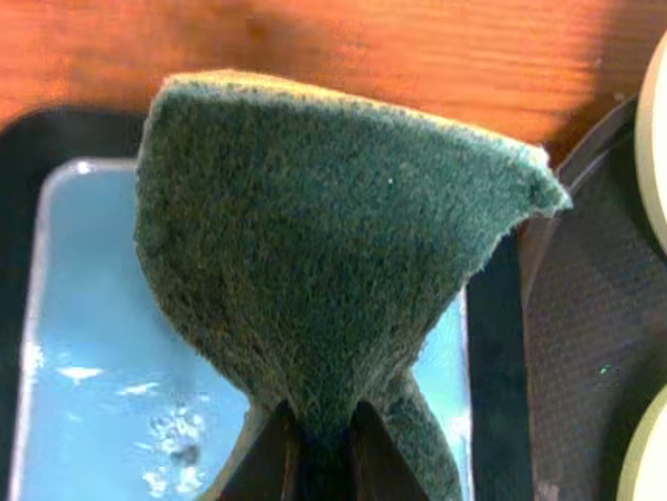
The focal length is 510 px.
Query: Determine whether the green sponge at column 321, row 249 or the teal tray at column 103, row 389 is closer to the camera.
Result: the green sponge
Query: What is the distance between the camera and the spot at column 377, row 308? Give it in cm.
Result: roughly 8.9 centimeters
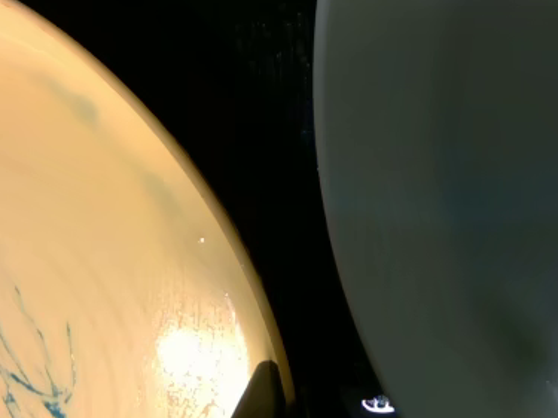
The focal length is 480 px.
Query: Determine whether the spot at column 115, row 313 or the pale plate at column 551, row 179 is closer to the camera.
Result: the pale plate at column 551, row 179
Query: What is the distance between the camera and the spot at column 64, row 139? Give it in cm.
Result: roughly 10.3 centimeters
